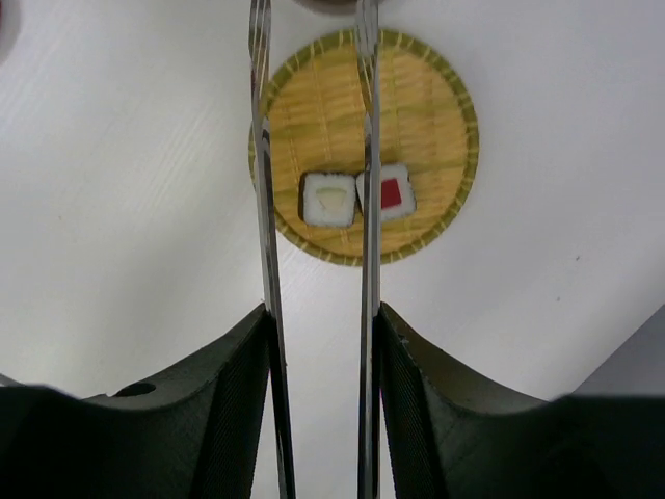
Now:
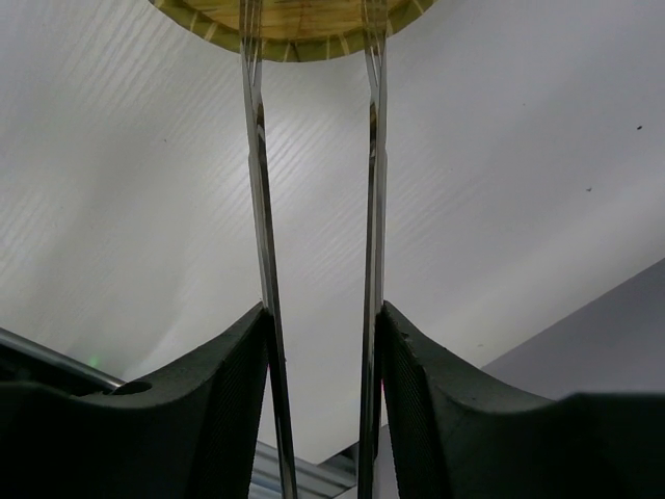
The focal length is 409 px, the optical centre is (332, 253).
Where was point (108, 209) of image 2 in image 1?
hidden
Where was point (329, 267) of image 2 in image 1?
hidden
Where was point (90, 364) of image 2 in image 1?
hidden
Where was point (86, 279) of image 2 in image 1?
hidden
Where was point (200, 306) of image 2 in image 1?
[296, 414]
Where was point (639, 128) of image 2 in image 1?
[576, 257]
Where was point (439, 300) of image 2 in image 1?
hidden
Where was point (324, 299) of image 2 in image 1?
hidden
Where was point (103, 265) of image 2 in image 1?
hidden
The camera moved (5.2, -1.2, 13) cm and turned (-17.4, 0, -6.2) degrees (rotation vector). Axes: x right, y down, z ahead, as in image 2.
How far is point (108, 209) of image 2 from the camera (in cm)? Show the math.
Same point in image 1: hidden, so can't triangulate
Depth by eye ≈ 25.0 cm
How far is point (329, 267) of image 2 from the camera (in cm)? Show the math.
Same point in image 1: hidden, so can't triangulate
Depth by eye ≈ 28.7 cm
